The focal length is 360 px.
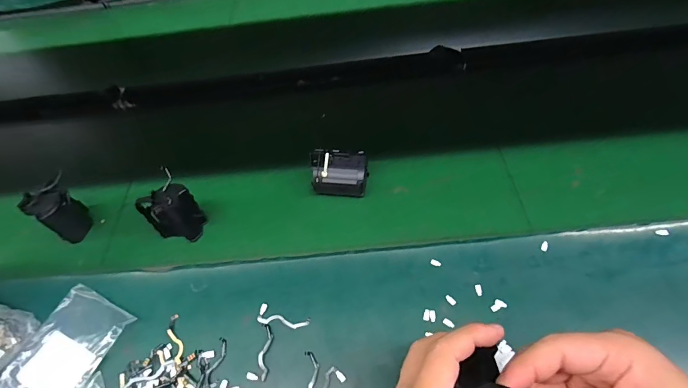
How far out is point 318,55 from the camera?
79.7 centimetres

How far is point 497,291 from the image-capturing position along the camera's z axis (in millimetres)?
358

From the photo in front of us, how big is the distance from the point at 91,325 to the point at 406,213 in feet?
1.184

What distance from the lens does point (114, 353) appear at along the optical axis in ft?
1.121

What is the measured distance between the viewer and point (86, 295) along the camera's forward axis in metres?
0.385

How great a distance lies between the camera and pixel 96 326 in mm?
356

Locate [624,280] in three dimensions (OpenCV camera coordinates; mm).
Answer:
(278, 86, 356)

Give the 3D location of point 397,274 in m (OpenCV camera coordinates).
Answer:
(0.056, 0.085, 0.374)

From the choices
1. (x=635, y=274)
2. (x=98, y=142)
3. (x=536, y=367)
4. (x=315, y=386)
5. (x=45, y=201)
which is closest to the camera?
(x=536, y=367)

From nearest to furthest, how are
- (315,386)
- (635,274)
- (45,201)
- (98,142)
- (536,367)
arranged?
(536,367), (315,386), (635,274), (45,201), (98,142)

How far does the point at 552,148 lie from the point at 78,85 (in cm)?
118.3

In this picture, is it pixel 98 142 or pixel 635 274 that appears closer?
pixel 635 274

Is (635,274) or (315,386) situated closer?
(315,386)

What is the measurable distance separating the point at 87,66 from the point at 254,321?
101.5 centimetres

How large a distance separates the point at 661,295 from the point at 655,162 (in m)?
0.150

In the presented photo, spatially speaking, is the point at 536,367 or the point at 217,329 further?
the point at 217,329

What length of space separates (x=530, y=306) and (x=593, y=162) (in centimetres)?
20.3

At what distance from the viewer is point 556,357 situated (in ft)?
0.693

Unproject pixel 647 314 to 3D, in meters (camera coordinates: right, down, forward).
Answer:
(0.288, 0.115, 0.340)

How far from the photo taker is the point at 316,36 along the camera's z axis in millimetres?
772

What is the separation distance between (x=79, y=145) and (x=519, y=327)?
73.9cm

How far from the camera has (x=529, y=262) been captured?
1.216 ft

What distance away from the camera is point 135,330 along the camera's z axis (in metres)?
0.357
